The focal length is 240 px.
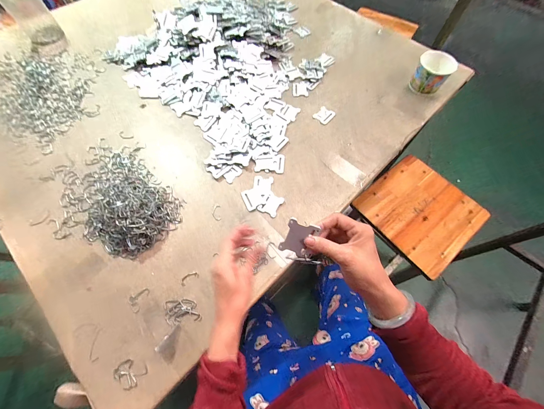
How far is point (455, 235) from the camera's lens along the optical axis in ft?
2.202

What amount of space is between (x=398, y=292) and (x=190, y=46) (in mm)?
789

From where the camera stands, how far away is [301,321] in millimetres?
1138

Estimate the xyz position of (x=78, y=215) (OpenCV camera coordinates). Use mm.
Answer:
(-421, 25, 515)

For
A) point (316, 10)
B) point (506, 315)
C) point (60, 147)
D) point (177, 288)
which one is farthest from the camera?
point (506, 315)

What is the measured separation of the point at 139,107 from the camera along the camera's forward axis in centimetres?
65.4

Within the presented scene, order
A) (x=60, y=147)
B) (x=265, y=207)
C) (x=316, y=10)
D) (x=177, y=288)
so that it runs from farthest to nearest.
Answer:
1. (x=316, y=10)
2. (x=60, y=147)
3. (x=265, y=207)
4. (x=177, y=288)

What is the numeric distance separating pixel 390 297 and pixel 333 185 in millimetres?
298

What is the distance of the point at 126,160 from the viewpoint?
576 millimetres

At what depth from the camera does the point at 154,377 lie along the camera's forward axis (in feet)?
1.290

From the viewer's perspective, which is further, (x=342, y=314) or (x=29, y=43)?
(x=29, y=43)

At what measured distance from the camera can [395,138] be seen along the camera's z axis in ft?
1.995

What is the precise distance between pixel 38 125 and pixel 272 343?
0.818m

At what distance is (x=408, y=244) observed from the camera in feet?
2.177

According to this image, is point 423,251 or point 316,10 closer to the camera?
point 423,251

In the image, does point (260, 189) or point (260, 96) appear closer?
point (260, 189)

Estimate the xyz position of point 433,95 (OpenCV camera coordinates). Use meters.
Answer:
(0.460, -0.311, 0.672)

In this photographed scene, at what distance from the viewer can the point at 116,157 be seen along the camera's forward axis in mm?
579

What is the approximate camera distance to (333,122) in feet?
2.081

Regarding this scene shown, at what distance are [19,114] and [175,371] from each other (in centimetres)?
76.9

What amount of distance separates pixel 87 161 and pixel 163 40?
42.8cm

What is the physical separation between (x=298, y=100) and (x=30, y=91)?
76.0cm

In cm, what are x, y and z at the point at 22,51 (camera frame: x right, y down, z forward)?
(-78.5, -48.0, 74.4)
